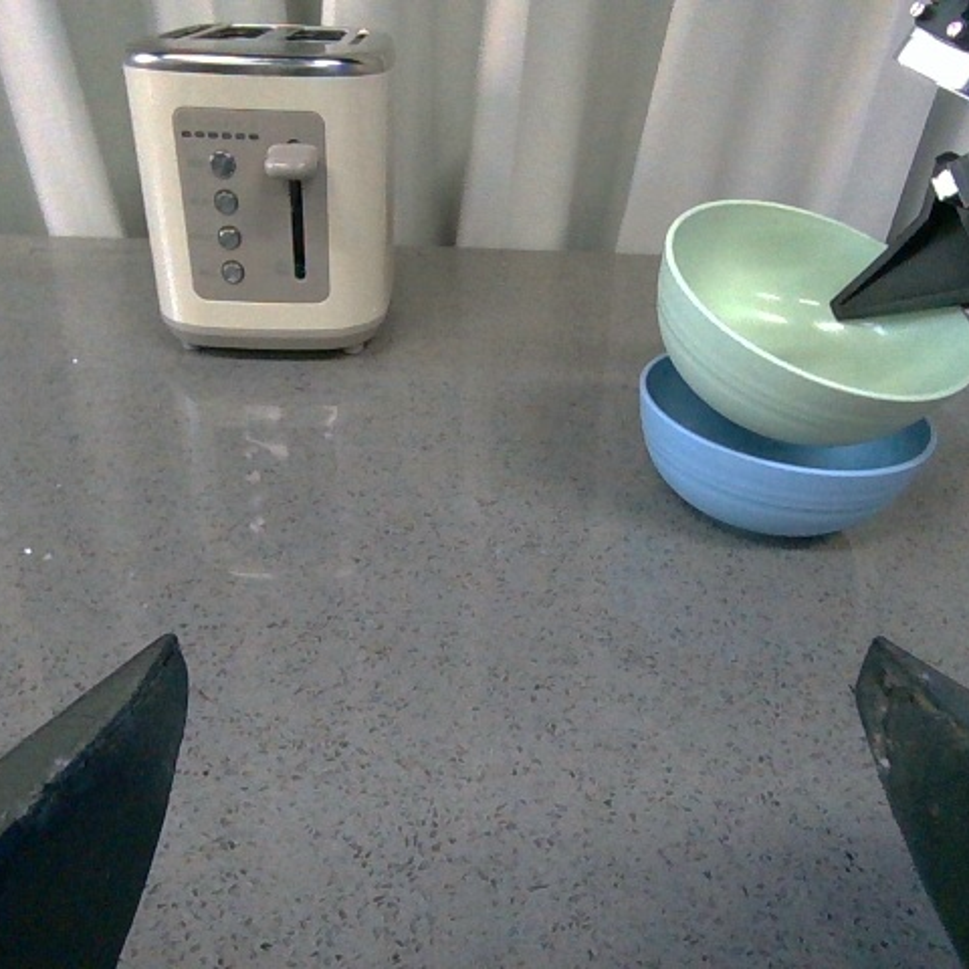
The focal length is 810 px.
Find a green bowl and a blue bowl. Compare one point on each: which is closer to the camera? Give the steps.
Green bowl: pixel (751, 271), depth ≈ 40.6 cm
Blue bowl: pixel (766, 485), depth ≈ 33.0 cm
Depths: 33.0 < 40.6
Closer: blue bowl
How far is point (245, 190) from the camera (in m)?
0.46
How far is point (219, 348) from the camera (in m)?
0.54
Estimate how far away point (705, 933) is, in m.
0.22
